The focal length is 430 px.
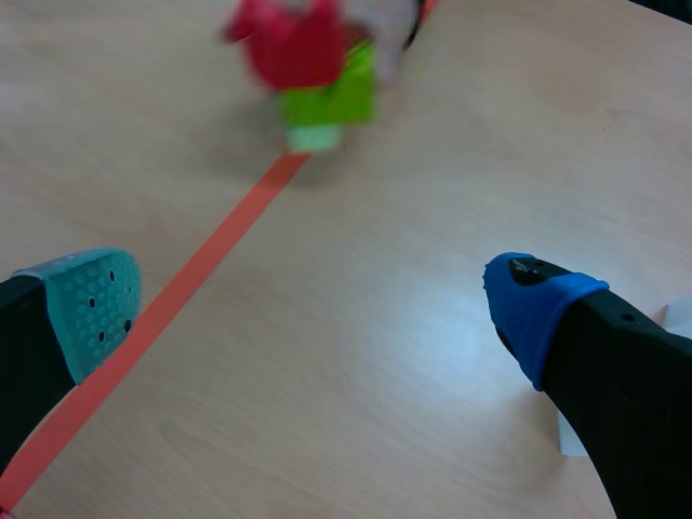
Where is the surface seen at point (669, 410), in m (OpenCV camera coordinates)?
(0.049, 0.024, 0.065)

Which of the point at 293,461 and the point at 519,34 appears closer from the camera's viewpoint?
the point at 293,461

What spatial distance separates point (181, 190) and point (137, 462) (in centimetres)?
19.4

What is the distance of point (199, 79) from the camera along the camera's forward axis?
385mm

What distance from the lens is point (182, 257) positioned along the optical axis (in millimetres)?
309

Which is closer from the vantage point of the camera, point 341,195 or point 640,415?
point 640,415

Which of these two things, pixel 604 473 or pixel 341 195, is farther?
pixel 341 195

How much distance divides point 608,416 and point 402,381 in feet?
0.71

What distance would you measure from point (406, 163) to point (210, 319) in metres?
0.20

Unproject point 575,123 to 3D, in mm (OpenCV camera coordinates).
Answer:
(214, -128, 402)

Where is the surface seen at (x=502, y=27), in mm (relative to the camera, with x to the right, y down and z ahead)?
(161, -248, 452)

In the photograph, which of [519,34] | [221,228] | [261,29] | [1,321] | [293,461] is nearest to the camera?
[1,321]

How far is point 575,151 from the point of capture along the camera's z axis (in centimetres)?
38.8

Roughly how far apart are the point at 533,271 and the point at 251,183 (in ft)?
0.92

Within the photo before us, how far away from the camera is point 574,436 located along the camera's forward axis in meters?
0.28

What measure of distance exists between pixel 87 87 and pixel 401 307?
33.7cm

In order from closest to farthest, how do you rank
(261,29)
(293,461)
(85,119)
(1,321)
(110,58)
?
(1,321)
(261,29)
(293,461)
(85,119)
(110,58)

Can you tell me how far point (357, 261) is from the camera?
321 millimetres

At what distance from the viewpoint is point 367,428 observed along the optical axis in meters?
0.27

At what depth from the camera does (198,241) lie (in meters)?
0.32

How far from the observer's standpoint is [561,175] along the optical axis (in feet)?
1.23

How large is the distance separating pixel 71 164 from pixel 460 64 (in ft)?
1.20

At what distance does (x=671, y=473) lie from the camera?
0.213 feet
